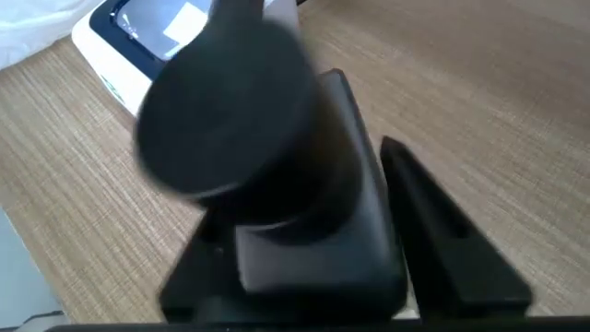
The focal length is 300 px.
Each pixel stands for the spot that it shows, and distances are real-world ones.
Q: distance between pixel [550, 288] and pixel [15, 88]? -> Best guess: 38.6 cm.
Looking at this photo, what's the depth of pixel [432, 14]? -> Depth: 24.2 cm.
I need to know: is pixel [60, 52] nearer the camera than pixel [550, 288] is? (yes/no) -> no
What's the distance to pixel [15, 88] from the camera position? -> 23.9 cm from the camera.
